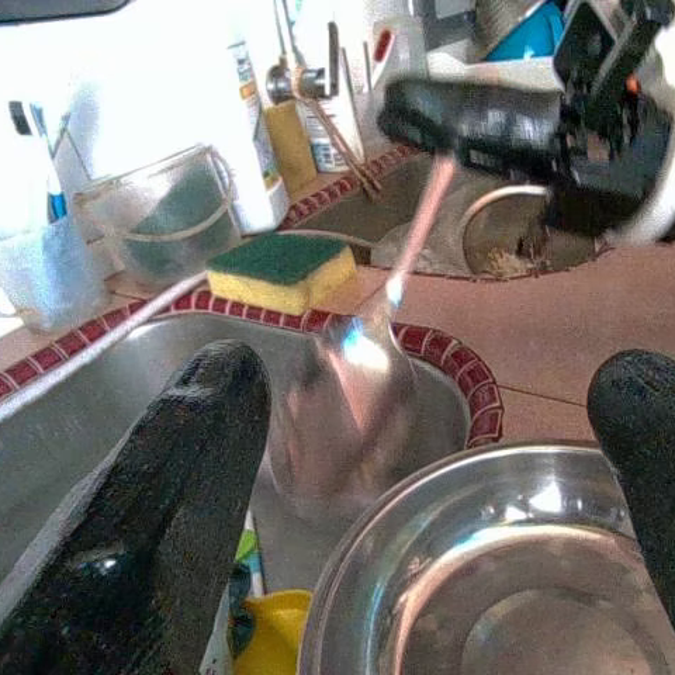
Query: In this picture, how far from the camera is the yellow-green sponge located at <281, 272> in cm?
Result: 40.6 cm, roughly.
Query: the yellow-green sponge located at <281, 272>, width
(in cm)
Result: About 10.5 cm across.
